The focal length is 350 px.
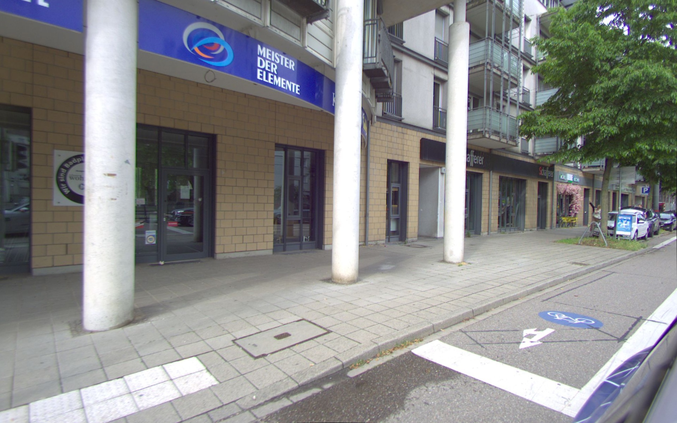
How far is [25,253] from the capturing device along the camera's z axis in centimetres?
678

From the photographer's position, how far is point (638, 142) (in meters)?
13.2

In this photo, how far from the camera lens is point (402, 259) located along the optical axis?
29.4ft

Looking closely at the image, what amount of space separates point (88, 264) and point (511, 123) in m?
16.9

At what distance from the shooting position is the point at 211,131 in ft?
27.5

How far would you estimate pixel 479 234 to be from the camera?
55.5ft

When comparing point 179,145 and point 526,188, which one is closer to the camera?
point 179,145

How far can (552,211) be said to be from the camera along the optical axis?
23033mm

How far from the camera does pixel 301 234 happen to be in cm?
1059

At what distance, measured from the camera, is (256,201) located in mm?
9239

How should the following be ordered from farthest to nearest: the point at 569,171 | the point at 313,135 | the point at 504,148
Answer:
the point at 569,171 → the point at 504,148 → the point at 313,135

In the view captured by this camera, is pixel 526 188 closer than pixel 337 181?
No

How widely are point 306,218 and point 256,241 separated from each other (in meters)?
3.06

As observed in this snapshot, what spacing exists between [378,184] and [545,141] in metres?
14.2

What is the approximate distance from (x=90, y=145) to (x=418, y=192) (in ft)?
37.8

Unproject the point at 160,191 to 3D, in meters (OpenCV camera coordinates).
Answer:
(-3.98, -0.35, 8.05)

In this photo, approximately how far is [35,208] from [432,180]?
514 inches

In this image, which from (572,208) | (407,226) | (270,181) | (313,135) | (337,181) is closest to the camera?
(337,181)

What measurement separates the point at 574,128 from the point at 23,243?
17.5 m

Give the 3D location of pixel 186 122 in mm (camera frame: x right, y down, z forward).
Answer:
(-3378, -1868, 8016)

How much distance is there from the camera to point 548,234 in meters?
18.1

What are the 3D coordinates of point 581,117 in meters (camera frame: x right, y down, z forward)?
(10.28, -3.59, 14.56)

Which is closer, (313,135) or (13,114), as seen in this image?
(13,114)
